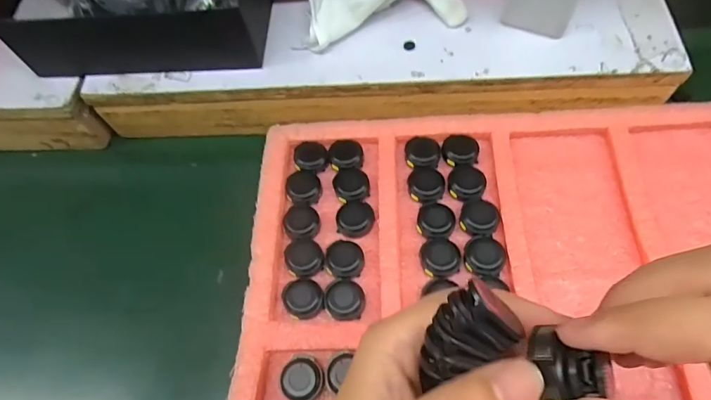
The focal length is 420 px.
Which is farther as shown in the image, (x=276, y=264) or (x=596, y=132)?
(x=596, y=132)

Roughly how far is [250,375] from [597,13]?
395 millimetres

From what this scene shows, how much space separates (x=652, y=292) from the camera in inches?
5.10

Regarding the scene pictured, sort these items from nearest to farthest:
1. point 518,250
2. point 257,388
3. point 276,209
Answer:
point 257,388 < point 518,250 < point 276,209

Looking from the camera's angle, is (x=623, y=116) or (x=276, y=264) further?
(x=623, y=116)

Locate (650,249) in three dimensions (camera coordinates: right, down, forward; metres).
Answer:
(0.215, 0.036, 0.306)

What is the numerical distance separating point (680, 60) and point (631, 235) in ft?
0.465

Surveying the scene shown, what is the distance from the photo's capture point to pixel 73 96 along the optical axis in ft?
1.190

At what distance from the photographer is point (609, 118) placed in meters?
0.360

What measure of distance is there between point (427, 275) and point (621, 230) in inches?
6.03

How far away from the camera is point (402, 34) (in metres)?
0.367

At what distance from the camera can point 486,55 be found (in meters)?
0.349

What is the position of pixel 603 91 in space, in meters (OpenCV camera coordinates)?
(0.202, -0.088, 0.348)

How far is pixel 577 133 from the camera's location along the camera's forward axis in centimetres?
36.4

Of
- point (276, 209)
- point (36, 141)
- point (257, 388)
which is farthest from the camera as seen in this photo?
point (36, 141)

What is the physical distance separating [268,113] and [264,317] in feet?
0.592

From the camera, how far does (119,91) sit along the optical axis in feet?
1.183

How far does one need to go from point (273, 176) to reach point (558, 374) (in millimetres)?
269

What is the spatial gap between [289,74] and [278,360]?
228mm

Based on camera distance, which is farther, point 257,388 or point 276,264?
point 276,264

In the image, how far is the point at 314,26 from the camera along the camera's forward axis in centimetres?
35.2

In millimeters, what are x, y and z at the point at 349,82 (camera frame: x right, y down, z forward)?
(-5, -95, 348)

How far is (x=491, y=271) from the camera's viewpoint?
309mm
